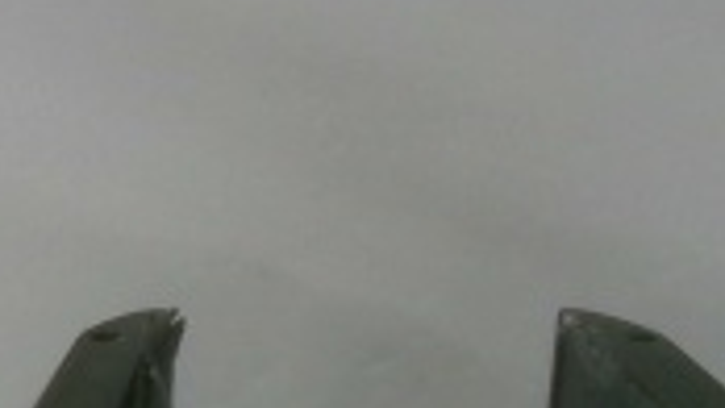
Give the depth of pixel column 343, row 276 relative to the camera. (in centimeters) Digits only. 14.8
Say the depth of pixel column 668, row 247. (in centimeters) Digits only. 15.4
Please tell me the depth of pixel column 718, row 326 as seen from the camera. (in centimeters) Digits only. 15.0
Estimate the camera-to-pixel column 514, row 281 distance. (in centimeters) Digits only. 15.0
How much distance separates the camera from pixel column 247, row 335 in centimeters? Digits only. 14.3
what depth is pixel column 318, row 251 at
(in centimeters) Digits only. 14.9
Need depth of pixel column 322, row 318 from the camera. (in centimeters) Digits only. 14.5
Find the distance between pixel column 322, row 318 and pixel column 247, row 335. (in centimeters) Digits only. 1.2
